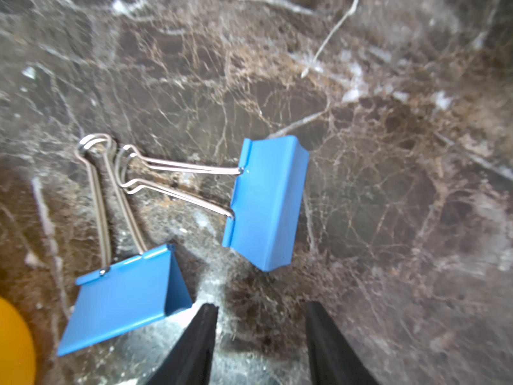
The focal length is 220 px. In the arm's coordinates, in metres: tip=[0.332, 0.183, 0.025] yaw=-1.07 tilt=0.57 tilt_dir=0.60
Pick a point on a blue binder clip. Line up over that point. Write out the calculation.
Blue binder clip: at (135, 292)
Going straight down, the gripper lands at: (260, 303)
Offset right in the image ≈ -0.057 m
Offset up in the image ≈ 0.008 m
Image right, in the arm's axes = (cos(yaw), sin(yaw)) = (cos(-1.07), sin(-1.07)) = (0.480, -0.877)
Image up, in the arm's axes = (-sin(yaw), cos(yaw)) = (0.877, 0.480)
Move = offset right × image right + offset up × image up = -0.057 × (0.480, -0.877) + 0.008 × (0.877, 0.480) = (-0.020, 0.054) m
Goal = tip + move = (0.332, 0.183) + (-0.020, 0.054) = (0.312, 0.237) m
Length of the move = √((-0.020)² + 0.054²) = 0.058 m
Already lined up (within 0.02 m)? 0.058 ≥ 0.02, so no
